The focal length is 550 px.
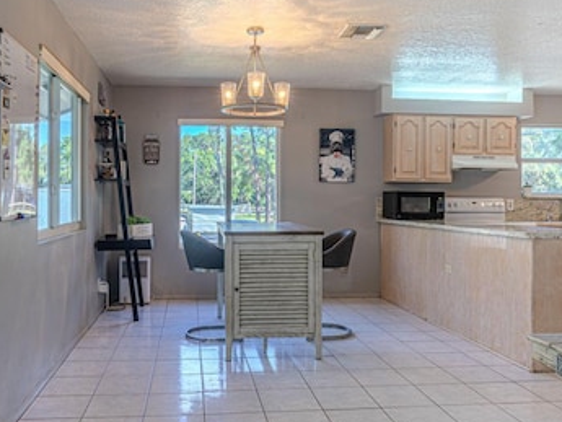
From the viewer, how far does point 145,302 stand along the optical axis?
18.4ft

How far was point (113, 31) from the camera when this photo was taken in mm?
3916

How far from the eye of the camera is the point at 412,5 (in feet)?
11.7

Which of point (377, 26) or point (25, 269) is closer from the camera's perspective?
point (25, 269)

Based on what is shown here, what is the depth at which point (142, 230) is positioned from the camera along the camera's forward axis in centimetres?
524

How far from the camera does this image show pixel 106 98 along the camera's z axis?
5406mm

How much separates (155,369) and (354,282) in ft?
10.7

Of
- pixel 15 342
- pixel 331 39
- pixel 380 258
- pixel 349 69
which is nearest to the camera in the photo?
pixel 15 342

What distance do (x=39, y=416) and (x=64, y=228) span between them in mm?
1428

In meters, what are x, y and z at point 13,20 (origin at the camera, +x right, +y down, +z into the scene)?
(-1.29, -0.92, 2.50)

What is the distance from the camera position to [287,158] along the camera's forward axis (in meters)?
6.19

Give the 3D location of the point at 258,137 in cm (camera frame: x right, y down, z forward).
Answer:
(-27, -84, 620)

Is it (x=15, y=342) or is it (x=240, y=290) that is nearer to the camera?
(x=15, y=342)

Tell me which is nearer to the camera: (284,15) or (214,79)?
(284,15)

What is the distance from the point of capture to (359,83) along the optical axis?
5.97m

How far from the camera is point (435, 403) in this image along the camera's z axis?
310 centimetres

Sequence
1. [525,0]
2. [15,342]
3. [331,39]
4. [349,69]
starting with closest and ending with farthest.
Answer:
[15,342]
[525,0]
[331,39]
[349,69]

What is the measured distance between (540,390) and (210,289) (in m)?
3.53

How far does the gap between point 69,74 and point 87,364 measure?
6.53ft

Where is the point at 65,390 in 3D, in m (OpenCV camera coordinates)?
(-1.24, 1.03, 3.07)

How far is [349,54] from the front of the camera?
15.5ft

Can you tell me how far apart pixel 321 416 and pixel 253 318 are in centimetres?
102

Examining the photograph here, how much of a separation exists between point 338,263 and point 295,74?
204cm
